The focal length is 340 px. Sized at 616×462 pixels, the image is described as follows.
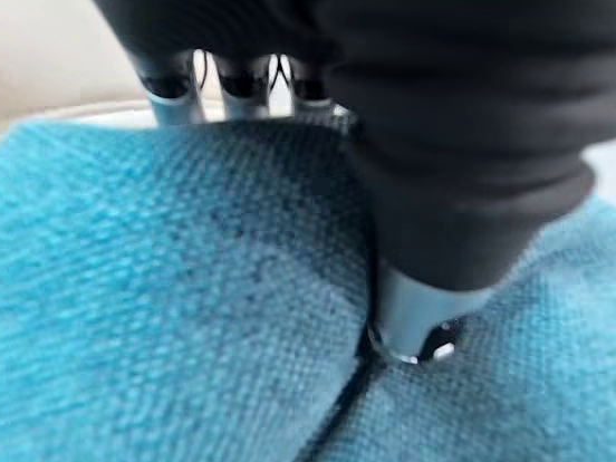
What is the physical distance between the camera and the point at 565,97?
4.5 centimetres

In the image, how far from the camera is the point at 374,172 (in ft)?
0.200

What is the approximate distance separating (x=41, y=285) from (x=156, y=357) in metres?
0.027

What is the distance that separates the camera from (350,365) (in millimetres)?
83

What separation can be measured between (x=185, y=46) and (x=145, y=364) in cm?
6.4

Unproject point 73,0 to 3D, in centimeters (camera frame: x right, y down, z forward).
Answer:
(-13.2, -12.9, 19.1)

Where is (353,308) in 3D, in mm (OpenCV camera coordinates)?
(10, 18, 78)

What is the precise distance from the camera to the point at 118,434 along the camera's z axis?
0.189ft

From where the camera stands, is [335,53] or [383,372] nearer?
[335,53]

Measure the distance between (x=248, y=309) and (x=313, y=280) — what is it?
0.015 meters

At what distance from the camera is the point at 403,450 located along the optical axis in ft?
0.277

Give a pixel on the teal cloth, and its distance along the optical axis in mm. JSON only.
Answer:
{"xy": [140, 331], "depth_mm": 63}

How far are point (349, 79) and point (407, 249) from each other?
3.4cm

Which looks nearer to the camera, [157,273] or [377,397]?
[157,273]

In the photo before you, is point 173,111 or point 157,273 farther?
point 173,111

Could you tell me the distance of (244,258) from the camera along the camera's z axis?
0.234 ft

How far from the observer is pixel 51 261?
0.065 metres

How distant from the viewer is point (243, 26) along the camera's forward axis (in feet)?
0.202
